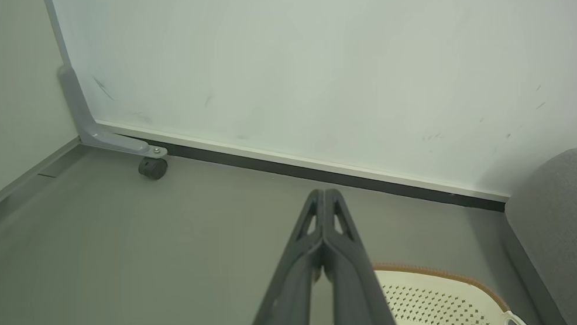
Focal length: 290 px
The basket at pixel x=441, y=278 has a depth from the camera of 45.9 centimeters.
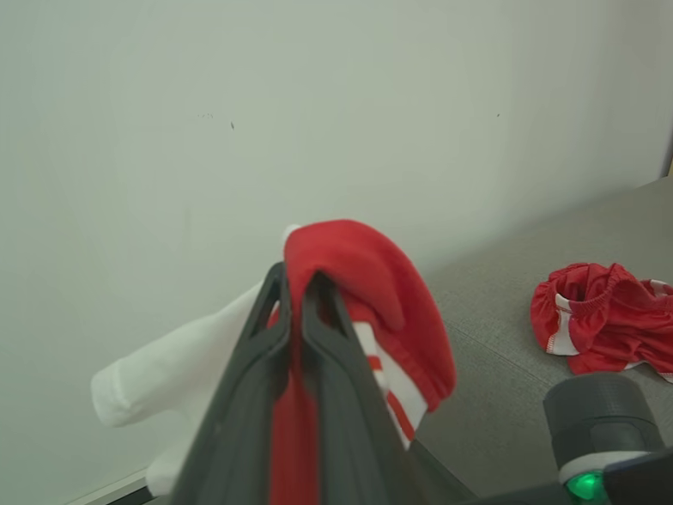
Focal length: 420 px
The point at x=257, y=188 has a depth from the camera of 60.2 centimeters.
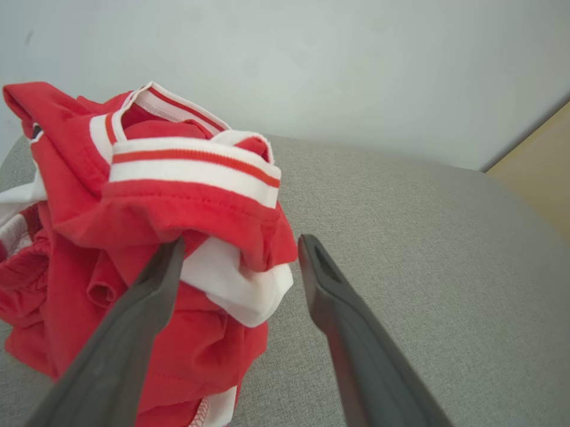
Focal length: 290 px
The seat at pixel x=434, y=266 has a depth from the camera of 31.7 centimeters.
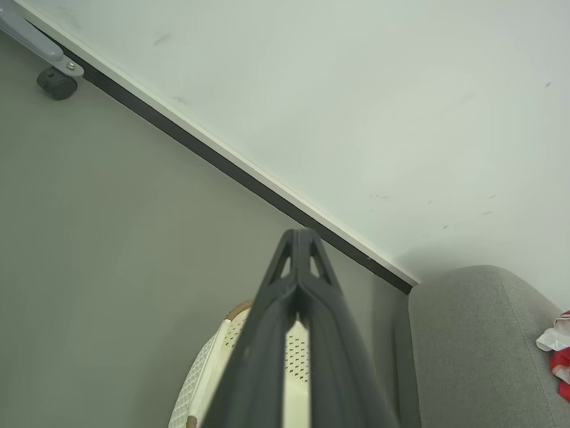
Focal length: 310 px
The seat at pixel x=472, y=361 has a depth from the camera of 53.6 centimeters.
